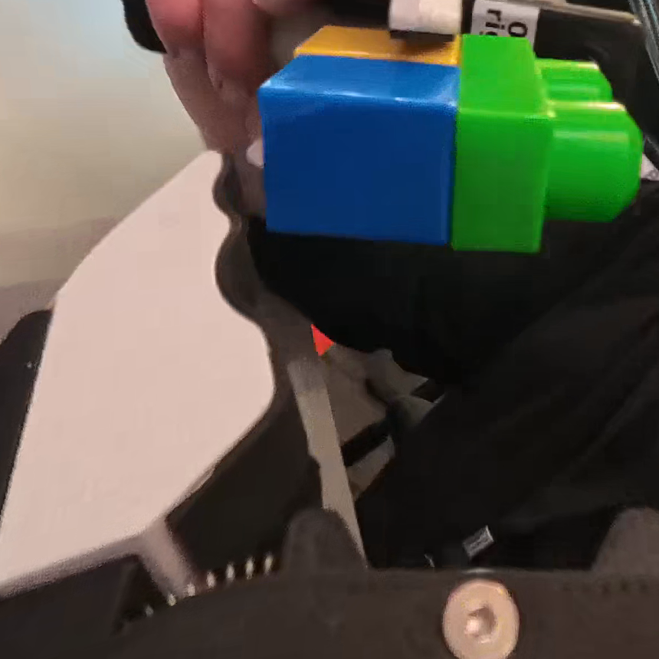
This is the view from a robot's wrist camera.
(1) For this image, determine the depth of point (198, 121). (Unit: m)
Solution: 0.253
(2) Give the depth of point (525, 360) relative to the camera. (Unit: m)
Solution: 0.384
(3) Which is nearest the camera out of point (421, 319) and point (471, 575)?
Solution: point (471, 575)
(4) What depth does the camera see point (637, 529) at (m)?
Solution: 0.059
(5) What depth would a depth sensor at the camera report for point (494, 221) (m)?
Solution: 0.121
